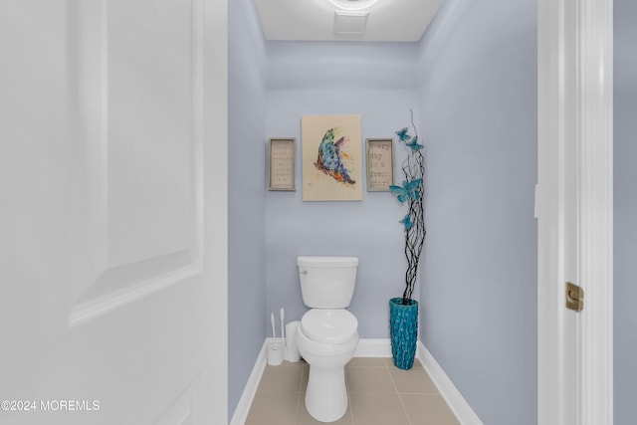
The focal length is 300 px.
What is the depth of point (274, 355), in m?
2.148
